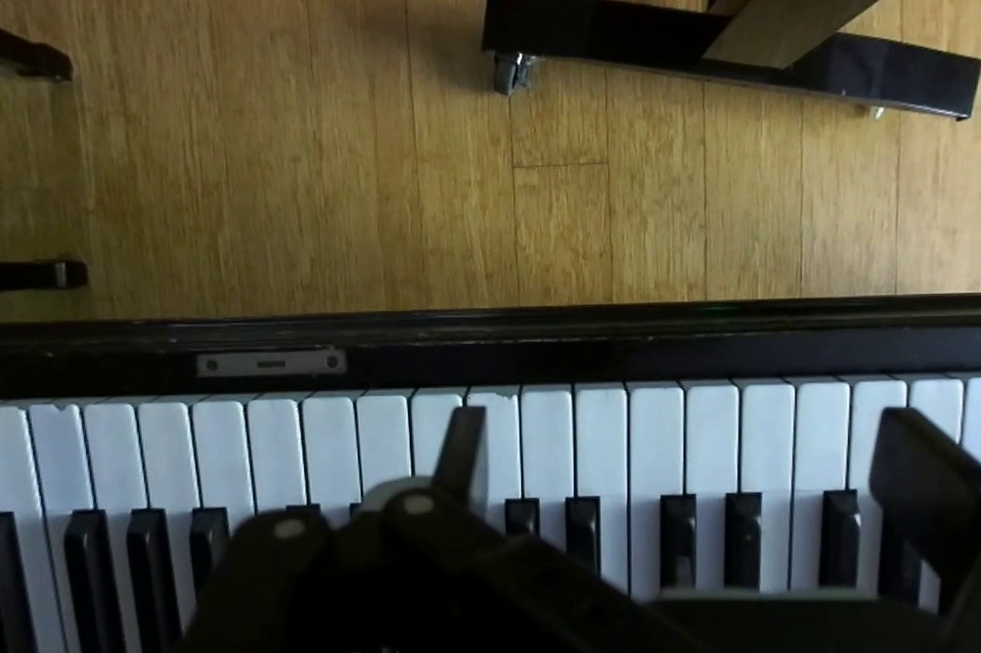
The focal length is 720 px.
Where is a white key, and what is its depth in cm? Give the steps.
Position in the image: (600, 397)
Edge pixels: (576, 488), (626, 488)
Size in pixels = 626 - 576 = 50 px
True size: about 2.2 cm
Depth = focal length * true size / size in pixels = 720 * 2.2 / 50 = 31.7 cm
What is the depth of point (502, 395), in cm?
30.8
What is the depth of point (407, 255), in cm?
102.7
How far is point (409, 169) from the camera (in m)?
1.01
